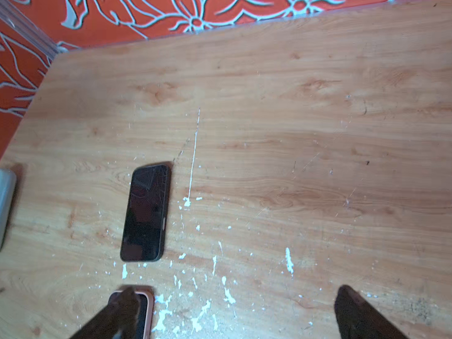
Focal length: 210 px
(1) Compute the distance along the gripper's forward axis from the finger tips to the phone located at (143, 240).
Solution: 188 millimeters
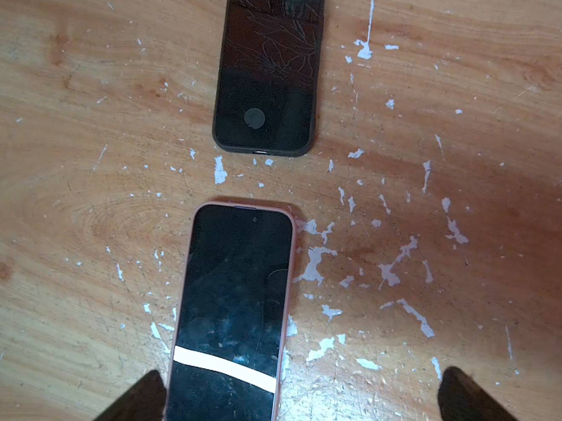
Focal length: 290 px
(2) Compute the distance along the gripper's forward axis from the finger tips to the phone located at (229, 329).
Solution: 81 millimeters
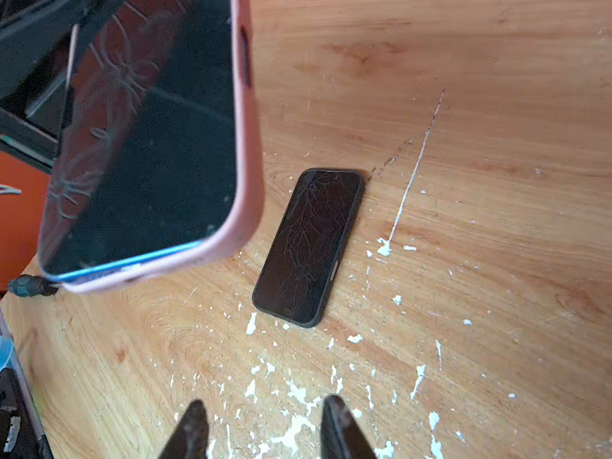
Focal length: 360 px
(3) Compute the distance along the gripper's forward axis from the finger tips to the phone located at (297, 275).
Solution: 219 millimeters
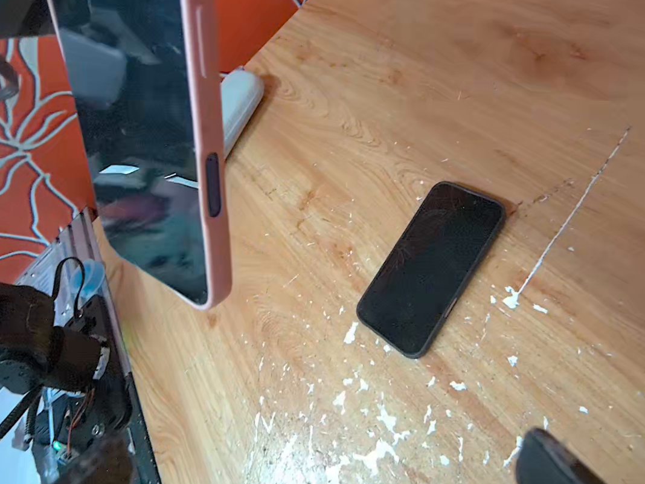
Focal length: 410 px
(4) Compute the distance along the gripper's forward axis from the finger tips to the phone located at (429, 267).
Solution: 247 millimeters
